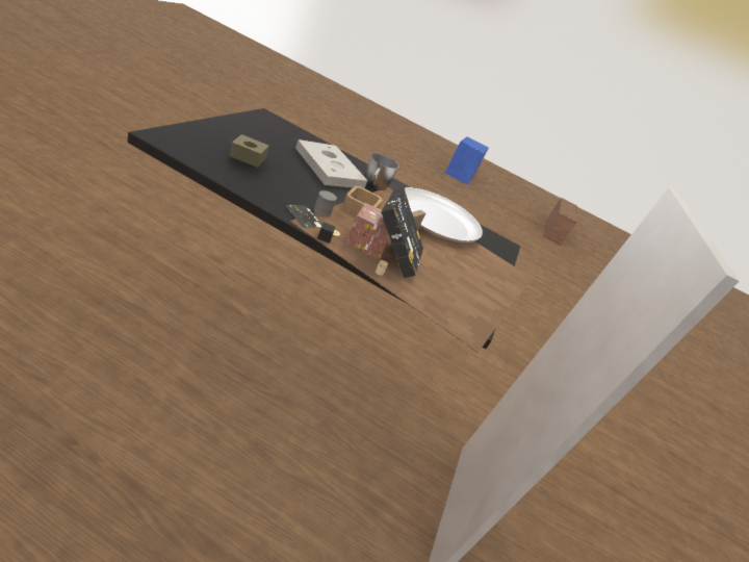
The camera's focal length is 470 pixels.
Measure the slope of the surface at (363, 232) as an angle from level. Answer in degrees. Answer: 90°
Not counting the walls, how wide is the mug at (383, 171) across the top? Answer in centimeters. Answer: 8.3 centimeters
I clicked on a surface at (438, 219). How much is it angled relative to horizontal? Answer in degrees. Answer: 0°
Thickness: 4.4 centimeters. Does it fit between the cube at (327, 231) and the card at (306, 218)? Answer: No
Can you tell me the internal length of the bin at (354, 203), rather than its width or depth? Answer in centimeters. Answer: 7.2 centimeters
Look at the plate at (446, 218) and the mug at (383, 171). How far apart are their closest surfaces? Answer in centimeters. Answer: 3.7 centimeters
